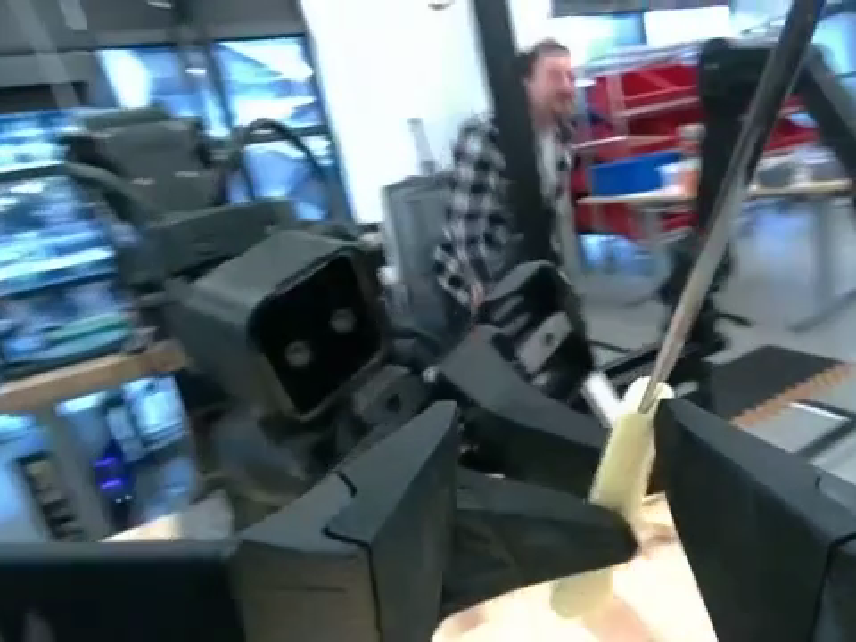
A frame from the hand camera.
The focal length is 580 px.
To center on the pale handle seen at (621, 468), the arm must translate right.
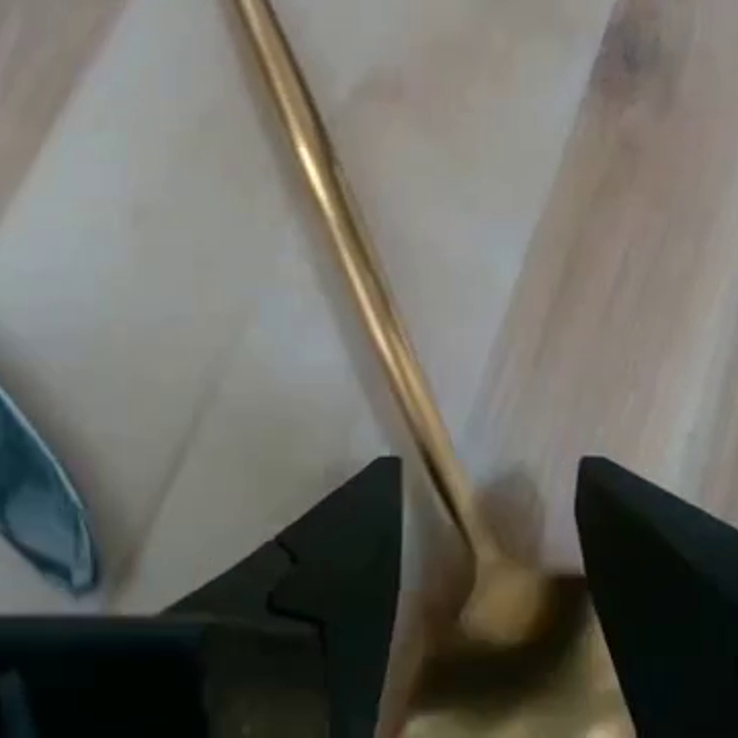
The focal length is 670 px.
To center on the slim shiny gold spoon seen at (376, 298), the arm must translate left.
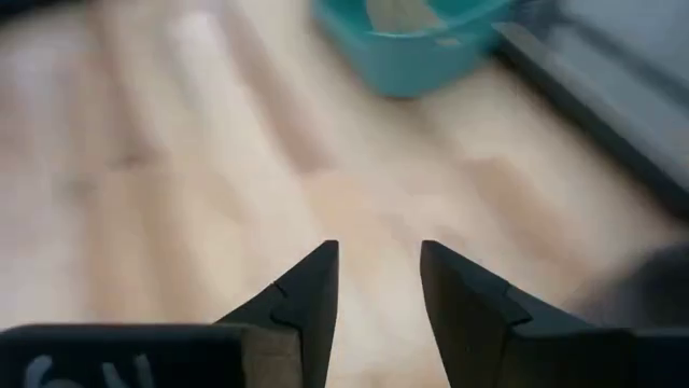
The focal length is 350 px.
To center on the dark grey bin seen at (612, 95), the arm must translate right.
